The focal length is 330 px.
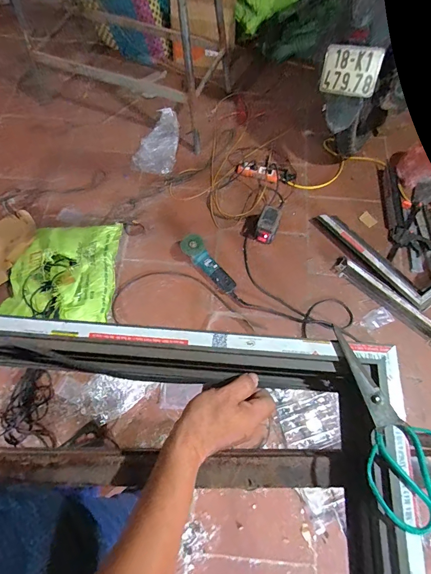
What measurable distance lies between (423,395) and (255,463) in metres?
1.06

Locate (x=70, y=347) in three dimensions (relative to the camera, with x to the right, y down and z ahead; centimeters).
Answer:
(-17.7, 7.3, 40.8)

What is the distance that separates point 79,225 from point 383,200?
1379mm

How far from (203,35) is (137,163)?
84.2cm

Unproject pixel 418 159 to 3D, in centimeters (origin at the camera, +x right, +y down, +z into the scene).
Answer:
(93.0, -58.1, 152.8)

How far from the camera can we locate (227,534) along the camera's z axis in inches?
42.09

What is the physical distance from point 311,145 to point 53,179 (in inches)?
51.24

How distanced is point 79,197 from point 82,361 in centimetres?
131.6

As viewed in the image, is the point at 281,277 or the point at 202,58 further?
the point at 202,58

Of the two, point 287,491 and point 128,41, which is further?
point 128,41

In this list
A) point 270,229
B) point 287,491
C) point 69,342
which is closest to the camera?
point 69,342

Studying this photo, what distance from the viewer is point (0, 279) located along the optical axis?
4.445 feet

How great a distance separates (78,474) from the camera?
0.40 m

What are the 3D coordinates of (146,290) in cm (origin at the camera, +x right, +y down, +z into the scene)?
(-28.3, 1.6, 137.6)

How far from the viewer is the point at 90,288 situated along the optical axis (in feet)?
4.32

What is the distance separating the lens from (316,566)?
103.6 cm

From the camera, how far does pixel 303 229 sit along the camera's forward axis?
1495 millimetres

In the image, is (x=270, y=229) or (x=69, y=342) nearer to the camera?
(x=69, y=342)

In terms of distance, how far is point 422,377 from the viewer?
1222 mm

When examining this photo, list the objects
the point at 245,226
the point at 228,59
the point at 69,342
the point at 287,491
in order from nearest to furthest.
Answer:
the point at 69,342 < the point at 287,491 < the point at 245,226 < the point at 228,59

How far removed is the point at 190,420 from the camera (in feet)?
1.18

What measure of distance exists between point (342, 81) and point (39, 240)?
1.31m

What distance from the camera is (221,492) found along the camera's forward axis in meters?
1.10
